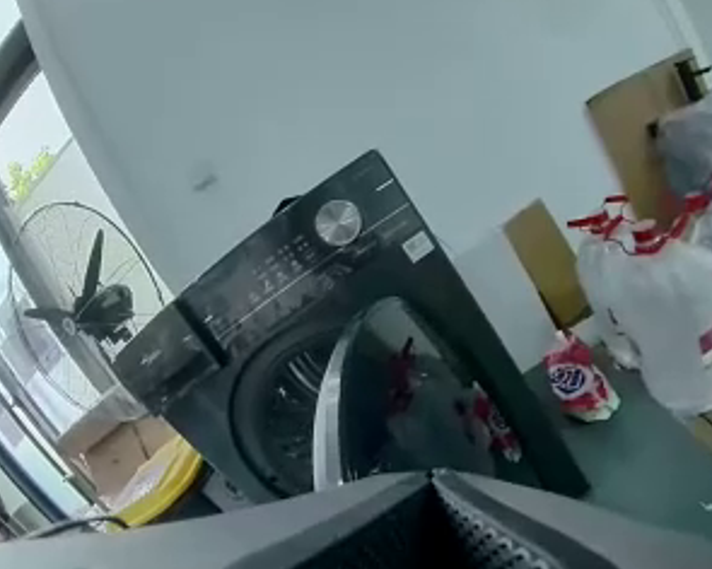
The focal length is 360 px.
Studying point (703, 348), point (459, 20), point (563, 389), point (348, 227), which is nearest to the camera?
point (348, 227)

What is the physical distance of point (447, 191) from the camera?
4.130 feet

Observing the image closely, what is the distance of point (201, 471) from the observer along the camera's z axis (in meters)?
0.91

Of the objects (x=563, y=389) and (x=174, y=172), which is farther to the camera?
(x=174, y=172)

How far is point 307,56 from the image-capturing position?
1198 mm

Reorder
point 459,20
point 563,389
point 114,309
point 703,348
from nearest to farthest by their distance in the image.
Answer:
point 703,348, point 563,389, point 459,20, point 114,309

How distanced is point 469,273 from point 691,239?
2.278ft

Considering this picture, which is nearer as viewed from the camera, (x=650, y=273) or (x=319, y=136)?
(x=650, y=273)

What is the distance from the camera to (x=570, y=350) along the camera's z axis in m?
0.80

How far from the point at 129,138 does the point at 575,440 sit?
1853mm

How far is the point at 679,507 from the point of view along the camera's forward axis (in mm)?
467

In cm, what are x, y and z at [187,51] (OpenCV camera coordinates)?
(-66.2, -86.0, 123.1)

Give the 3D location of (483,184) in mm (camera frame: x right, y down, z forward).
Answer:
(452, -369, 1237)

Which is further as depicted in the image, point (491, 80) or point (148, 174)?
point (148, 174)

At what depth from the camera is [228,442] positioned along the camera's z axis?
0.66 meters

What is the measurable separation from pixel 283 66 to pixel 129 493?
1.46m

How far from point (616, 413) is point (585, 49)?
4.283ft

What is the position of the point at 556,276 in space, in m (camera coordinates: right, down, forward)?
(0.753, -0.037, 1.240)

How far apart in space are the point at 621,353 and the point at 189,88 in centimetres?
176.3

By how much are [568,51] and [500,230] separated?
2.452 ft

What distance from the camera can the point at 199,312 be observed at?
58.9cm

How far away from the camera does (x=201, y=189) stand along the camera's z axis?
1.35 meters

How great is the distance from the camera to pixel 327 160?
1280 millimetres
